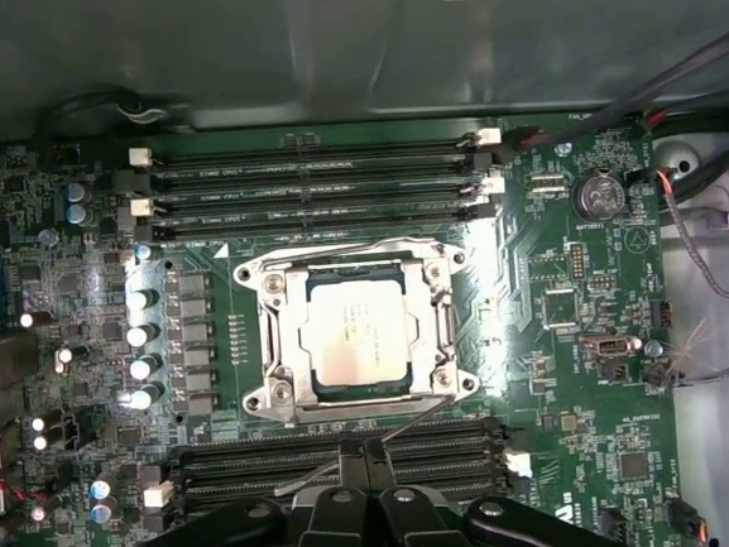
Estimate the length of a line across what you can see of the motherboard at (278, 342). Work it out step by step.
Real size ≈ 27.6 cm
Endpoints: (38, 351), (668, 328)
Apparent size = √((668 - 38)² + (351 - 328)²) = 630 px
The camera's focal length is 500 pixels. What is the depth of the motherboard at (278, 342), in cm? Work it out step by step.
Depth = focal length × real size / apparent size = 500 × 27.6 / 630 = 21.9 cm
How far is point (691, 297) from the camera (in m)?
0.241
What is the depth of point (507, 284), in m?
0.223
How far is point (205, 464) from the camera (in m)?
0.210
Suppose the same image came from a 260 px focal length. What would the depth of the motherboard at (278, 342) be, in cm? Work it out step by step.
Depth = focal length × real size / apparent size = 260 × 27.6 / 630 = 11.4 cm
